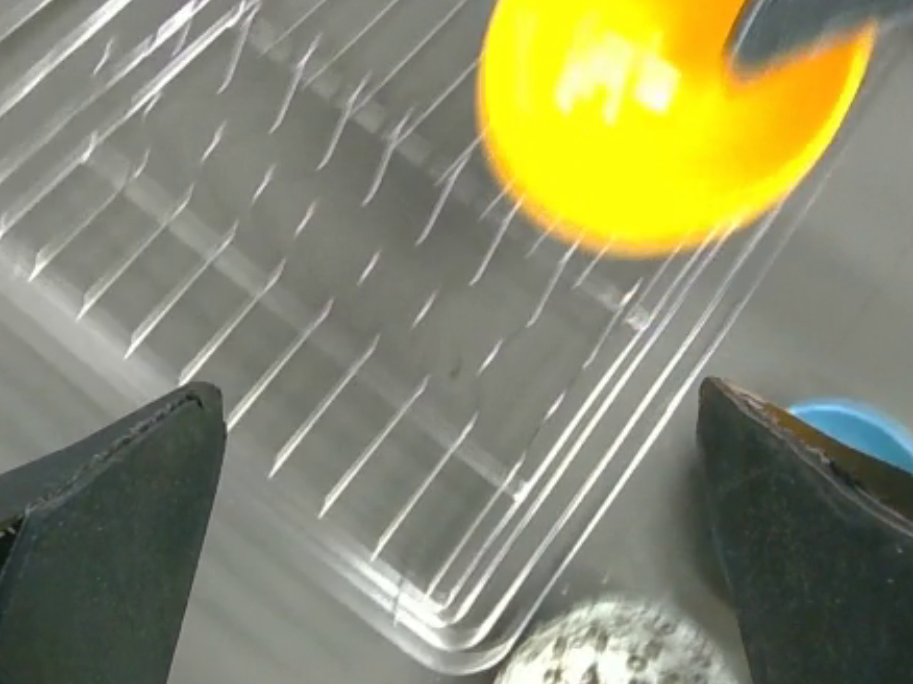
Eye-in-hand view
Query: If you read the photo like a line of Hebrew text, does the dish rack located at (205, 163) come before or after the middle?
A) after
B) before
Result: A) after
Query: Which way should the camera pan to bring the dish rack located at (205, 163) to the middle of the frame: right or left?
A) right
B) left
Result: B) left
